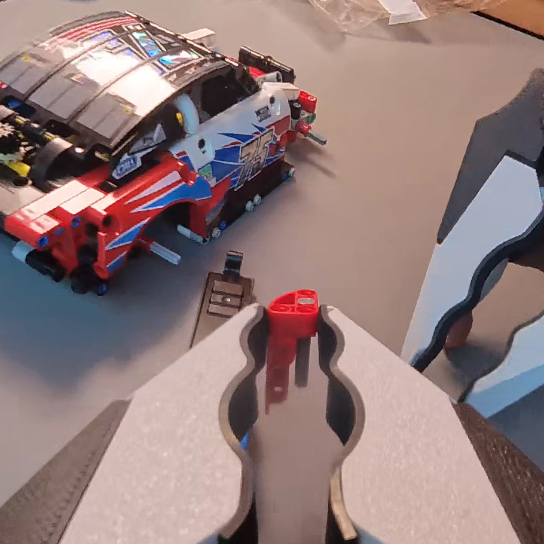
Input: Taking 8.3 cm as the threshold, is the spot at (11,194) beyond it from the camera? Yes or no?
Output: yes
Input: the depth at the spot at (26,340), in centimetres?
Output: about 20.7 cm
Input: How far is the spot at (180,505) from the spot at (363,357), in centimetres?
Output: about 5.3 cm
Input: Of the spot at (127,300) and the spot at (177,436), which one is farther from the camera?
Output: the spot at (127,300)
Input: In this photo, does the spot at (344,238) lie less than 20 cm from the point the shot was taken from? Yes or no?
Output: no
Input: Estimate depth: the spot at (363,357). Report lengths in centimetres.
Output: about 10.6 cm
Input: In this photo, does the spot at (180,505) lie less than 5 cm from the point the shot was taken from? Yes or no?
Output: no
